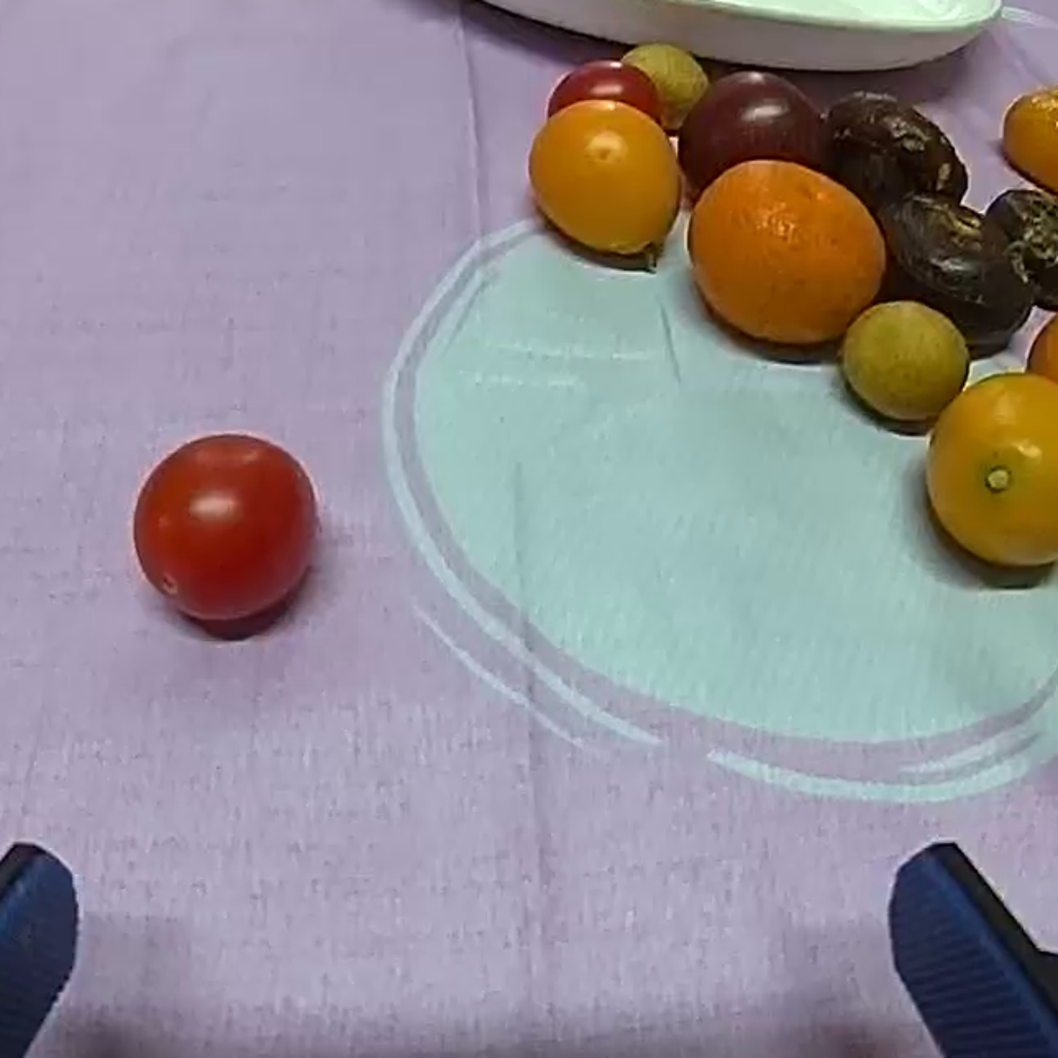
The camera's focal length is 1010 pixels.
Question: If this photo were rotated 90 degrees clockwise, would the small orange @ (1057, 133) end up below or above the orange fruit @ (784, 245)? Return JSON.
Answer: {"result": "below"}

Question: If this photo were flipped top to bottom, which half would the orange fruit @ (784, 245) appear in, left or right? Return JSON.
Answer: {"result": "right"}

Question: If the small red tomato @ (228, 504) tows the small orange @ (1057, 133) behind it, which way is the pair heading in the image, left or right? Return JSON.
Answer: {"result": "left"}

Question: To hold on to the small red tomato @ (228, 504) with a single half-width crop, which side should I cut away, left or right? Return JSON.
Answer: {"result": "right"}

